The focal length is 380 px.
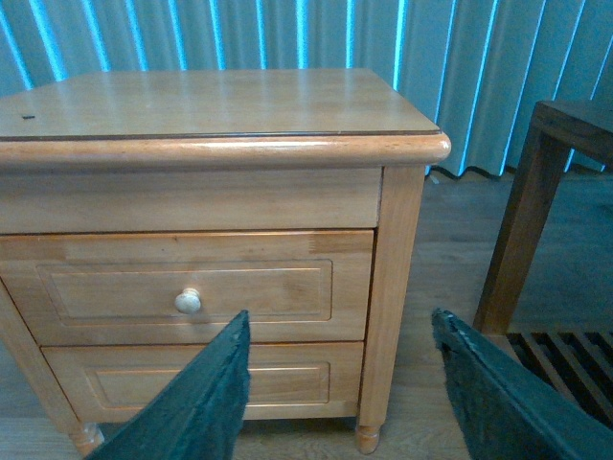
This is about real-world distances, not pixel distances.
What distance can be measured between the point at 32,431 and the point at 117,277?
441 mm

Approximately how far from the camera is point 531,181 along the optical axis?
0.548 meters

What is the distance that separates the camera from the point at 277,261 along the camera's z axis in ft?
1.227

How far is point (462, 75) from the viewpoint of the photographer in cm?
121.2

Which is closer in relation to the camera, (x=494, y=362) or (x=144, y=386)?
(x=494, y=362)

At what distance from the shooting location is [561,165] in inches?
21.01

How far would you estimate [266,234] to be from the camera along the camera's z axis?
0.358m

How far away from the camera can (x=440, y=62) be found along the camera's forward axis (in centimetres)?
116.3

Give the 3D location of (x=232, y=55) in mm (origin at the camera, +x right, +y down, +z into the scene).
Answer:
(-222, -534, 1126)

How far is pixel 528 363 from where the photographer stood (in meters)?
0.669

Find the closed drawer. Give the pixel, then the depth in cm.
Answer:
[187,288], 39.1 cm

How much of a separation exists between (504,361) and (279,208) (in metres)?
0.280

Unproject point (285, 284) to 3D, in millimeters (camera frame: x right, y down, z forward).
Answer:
(-22, 50, 390)

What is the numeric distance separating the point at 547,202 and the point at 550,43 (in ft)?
2.836

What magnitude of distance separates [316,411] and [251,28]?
1.025 m

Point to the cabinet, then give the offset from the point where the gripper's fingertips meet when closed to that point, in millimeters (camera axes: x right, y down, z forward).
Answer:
(402,249), offset (85, -8, 271)

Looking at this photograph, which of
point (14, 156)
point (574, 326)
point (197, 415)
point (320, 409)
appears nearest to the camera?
point (197, 415)

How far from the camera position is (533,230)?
0.591m

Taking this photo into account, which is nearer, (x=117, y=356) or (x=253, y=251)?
(x=253, y=251)
